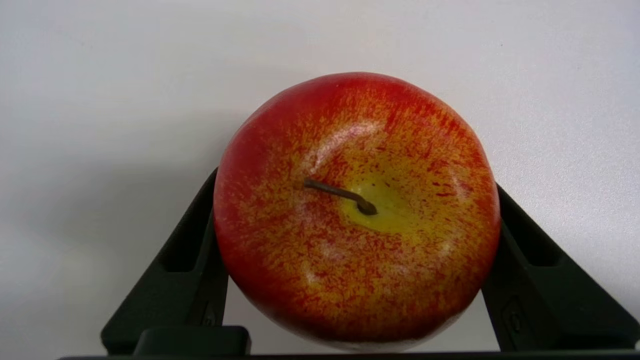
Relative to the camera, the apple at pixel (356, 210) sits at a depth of 0.073 meters.
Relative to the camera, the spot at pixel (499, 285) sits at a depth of 0.083 meters.
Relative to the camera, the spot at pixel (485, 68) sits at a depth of 0.148 meters.
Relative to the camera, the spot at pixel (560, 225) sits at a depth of 0.136 meters.
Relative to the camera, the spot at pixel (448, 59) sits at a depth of 0.150 meters.
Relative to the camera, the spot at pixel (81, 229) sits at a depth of 0.143 meters.
